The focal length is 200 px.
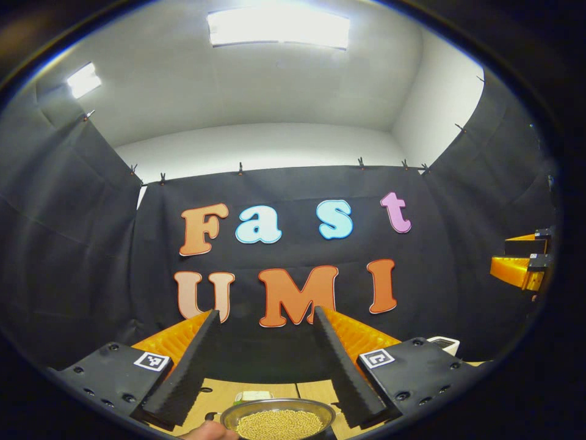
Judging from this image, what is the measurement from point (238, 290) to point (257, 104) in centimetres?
235.6

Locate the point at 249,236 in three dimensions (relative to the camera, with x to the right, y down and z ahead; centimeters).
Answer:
(-20.9, 9.2, 91.9)

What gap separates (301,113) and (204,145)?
1.375 m

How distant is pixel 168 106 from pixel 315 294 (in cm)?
280.4

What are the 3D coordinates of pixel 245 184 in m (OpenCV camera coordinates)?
(-0.274, -0.236, 1.107)

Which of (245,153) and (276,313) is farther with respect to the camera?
(245,153)

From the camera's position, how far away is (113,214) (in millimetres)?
712

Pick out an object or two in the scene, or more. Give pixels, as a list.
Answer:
- small white block (251, 396)
- wooden table (221, 391)
- round metal pot (278, 420)
- white box-shaped appliance (444, 344)

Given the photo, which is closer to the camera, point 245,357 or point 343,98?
point 245,357

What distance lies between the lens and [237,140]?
7.343 feet

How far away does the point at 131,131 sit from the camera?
76.45 inches

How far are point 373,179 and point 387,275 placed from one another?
63.4 cm

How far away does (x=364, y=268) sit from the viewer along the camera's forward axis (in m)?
0.845

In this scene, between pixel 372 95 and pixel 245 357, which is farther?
pixel 372 95

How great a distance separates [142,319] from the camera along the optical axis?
2.054ft

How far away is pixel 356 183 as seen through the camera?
1.096m

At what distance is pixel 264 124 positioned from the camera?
2364mm

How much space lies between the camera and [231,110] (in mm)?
2076
